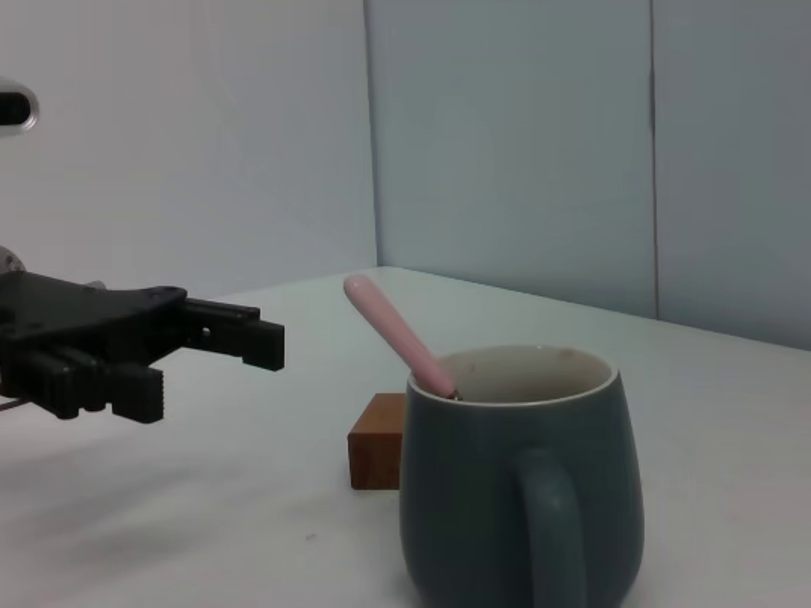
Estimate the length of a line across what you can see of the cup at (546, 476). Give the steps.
Physical span: about 8.6 cm
Opposite edges: (400, 476), (640, 476)
Span in the image = 640 - 400 = 240 px
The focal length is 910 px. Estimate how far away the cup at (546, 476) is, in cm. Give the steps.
Depth = focal length * physical span / span in the image = 910 * 8.6 / 240 = 32.6 cm
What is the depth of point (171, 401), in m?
0.61
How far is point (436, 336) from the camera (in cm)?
74.4
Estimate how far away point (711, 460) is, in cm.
47.4
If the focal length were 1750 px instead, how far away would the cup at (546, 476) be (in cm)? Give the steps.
Depth = focal length * physical span / span in the image = 1750 * 8.6 / 240 = 62.7 cm
